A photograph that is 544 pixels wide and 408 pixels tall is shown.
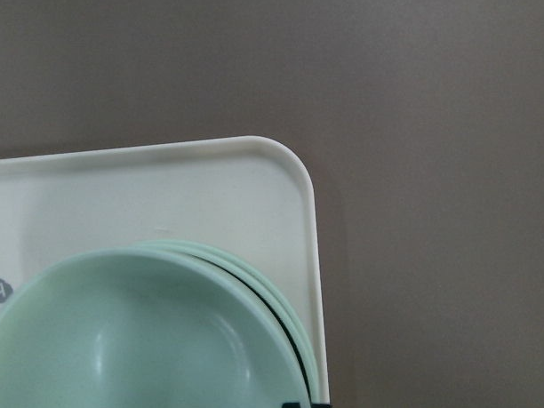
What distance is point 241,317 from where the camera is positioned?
0.685 feet

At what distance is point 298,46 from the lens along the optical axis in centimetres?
22.8

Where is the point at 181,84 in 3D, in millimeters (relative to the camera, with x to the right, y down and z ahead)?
(-52, -69, 236)

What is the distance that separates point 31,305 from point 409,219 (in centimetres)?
19.7

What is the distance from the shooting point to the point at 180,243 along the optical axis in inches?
9.38

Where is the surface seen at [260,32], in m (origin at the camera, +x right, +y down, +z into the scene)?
(-0.007, -0.096, 0.230)

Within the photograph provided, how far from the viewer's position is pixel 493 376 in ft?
0.754

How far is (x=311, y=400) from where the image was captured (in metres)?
0.224

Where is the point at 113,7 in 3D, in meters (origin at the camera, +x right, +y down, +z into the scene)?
(-0.092, -0.114, 0.237)

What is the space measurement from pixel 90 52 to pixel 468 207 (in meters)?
0.232

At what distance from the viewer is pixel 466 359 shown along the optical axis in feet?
0.757

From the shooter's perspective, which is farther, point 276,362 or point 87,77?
point 87,77

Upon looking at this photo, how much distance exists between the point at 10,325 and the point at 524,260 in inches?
10.35

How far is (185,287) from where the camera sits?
0.683 ft

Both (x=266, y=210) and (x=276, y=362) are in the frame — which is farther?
(x=266, y=210)

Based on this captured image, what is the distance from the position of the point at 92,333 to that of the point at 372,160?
17.3 centimetres

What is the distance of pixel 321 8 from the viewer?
226 millimetres

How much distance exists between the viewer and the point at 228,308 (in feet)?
0.685

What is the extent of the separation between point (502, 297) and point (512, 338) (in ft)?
0.078

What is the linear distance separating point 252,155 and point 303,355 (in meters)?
0.113
